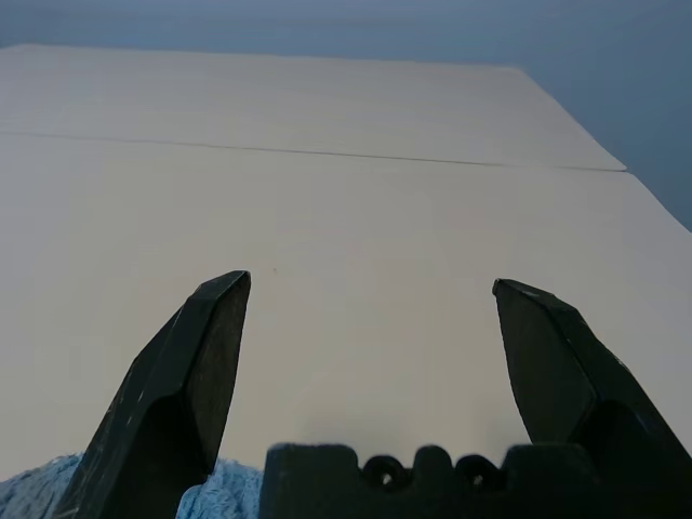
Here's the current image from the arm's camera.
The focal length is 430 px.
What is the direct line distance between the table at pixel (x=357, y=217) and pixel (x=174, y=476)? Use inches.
Approximately 11.0in.
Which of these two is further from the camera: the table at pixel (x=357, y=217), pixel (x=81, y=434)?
The table at pixel (x=357, y=217).
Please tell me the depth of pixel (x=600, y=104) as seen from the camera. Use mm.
Approximately 746mm.
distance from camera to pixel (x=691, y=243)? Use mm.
Approximately 287mm.
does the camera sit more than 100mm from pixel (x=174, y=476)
No.
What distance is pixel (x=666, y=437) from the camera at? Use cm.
Approximately 6.9cm.
